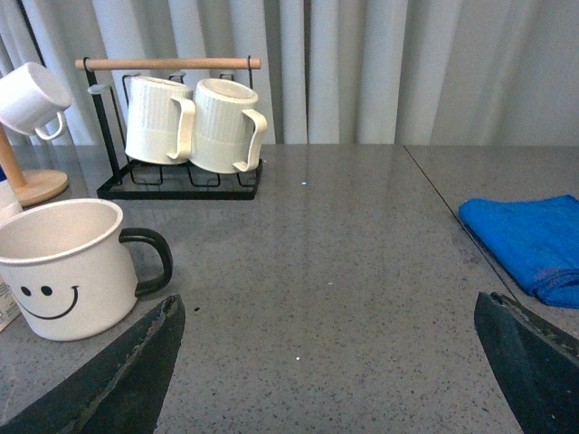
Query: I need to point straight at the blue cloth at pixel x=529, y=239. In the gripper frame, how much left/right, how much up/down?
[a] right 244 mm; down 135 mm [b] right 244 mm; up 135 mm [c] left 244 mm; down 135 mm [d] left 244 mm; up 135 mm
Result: [a]
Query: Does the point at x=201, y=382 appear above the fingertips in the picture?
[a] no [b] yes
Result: [a]
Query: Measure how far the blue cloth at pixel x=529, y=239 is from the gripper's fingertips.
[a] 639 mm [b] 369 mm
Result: [b]
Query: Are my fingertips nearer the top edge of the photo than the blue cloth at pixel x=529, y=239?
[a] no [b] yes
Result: [a]
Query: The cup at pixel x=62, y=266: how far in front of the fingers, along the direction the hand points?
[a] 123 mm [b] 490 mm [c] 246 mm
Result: [a]
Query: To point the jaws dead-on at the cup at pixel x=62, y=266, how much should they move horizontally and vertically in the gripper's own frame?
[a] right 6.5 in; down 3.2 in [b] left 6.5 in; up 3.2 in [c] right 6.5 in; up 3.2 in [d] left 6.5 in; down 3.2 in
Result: [d]
